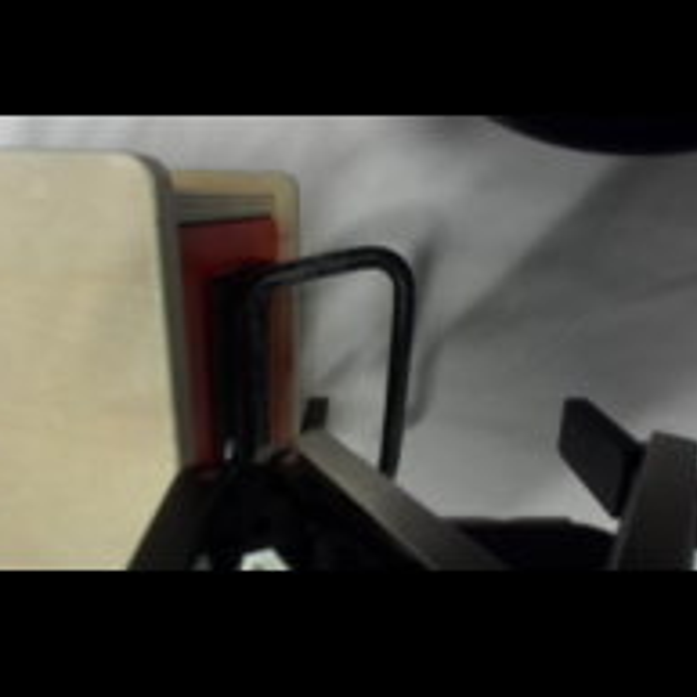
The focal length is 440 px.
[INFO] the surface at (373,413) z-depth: 21.6 cm.
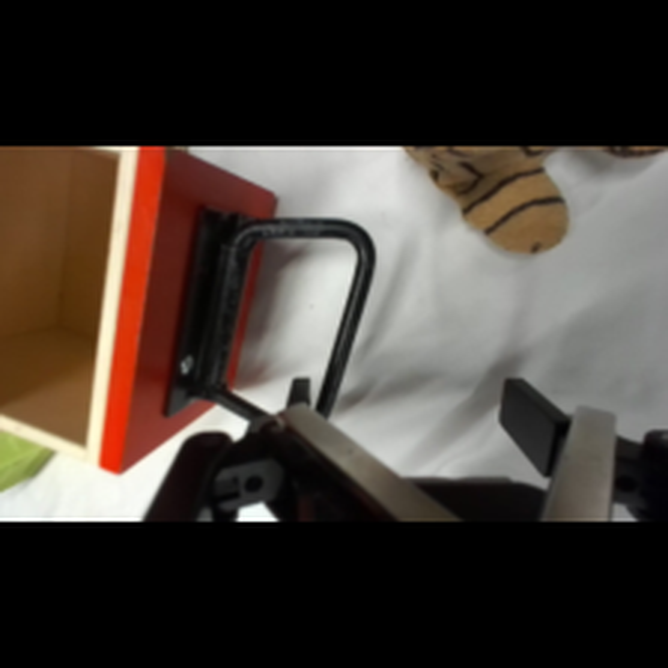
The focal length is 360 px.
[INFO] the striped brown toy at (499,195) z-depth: 14.2 cm.
